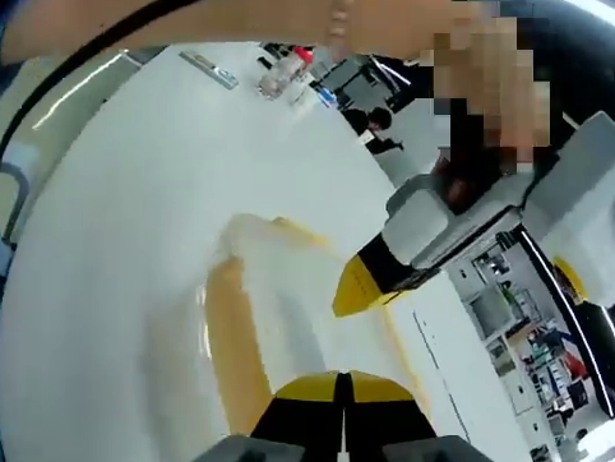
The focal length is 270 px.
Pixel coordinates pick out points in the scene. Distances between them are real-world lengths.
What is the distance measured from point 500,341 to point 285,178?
2.108 metres

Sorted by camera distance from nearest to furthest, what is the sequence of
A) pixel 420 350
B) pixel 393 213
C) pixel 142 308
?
1. pixel 393 213
2. pixel 142 308
3. pixel 420 350

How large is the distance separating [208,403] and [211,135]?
0.307 m

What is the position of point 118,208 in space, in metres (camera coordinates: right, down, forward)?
(-0.152, -0.021, 0.175)

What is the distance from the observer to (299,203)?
1.273ft

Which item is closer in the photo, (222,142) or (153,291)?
(153,291)

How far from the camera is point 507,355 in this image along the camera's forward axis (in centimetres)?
166.7

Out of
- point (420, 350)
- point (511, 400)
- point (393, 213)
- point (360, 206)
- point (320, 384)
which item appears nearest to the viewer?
point (320, 384)

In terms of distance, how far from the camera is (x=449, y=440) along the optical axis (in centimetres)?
4.7

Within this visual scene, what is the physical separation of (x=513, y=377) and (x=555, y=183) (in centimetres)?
236.8

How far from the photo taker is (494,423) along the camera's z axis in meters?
0.439

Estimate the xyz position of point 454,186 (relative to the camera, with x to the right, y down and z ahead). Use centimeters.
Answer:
(6.1, -2.0, 10.1)

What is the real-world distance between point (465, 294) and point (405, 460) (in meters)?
2.411

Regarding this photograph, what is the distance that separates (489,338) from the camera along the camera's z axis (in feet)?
5.214

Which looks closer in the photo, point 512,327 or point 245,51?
point 245,51

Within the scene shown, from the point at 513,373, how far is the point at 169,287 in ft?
7.947

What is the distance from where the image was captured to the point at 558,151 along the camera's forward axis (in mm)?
70

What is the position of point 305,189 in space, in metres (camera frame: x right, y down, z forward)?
(-0.004, -0.067, 0.433)

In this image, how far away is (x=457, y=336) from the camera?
57.7 centimetres

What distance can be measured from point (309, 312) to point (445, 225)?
19.1 cm

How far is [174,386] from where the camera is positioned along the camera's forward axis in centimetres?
13.3

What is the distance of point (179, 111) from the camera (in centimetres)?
30.3

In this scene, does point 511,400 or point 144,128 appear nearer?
point 144,128
